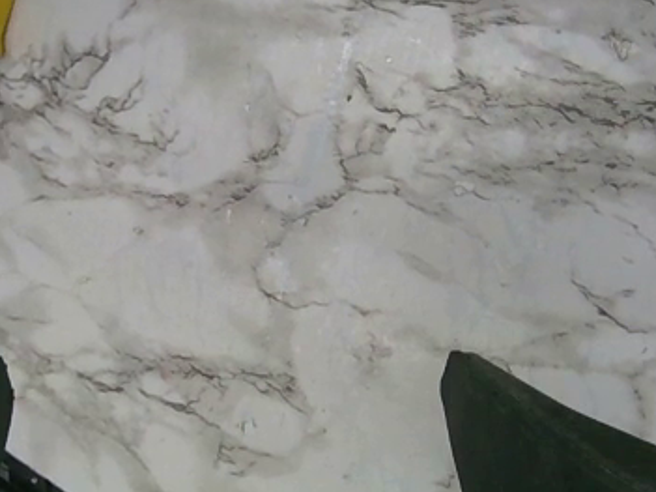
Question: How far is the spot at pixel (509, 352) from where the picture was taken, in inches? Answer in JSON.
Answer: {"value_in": 10.8}

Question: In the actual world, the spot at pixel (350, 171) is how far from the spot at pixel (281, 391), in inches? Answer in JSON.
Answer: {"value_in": 3.9}

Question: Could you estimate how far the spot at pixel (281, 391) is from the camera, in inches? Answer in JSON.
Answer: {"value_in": 12.4}

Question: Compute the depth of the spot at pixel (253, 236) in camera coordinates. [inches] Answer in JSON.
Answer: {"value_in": 12.4}

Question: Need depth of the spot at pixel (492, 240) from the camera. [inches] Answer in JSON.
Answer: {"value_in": 10.8}

